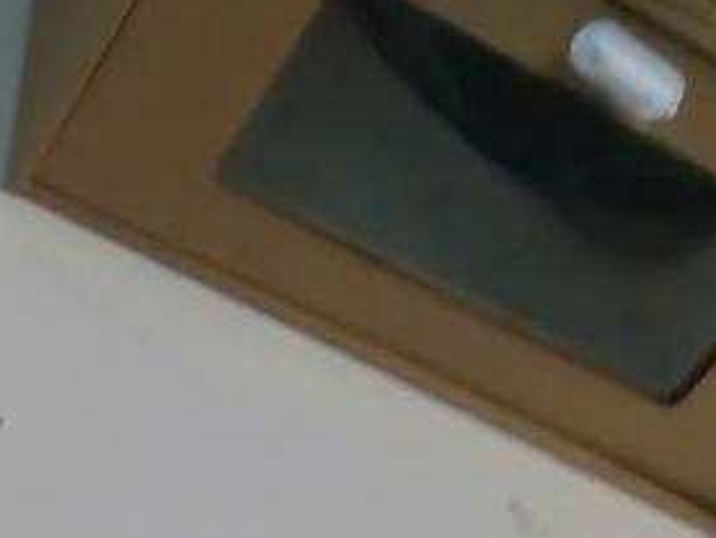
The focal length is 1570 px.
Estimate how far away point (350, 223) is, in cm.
46.5
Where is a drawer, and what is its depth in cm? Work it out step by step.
Pixel: (352, 109)
Edges: (415, 375), (617, 14)
Size in the image = √((617 − 415)² + (375 − 14)²) = 414 px
True size ≈ 12.6 cm
Distance from the camera = focal length × true size / size in the image = 1570 × 12.6 / 414 = 47.8 cm
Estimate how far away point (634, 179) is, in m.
0.466
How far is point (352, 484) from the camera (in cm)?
43.0
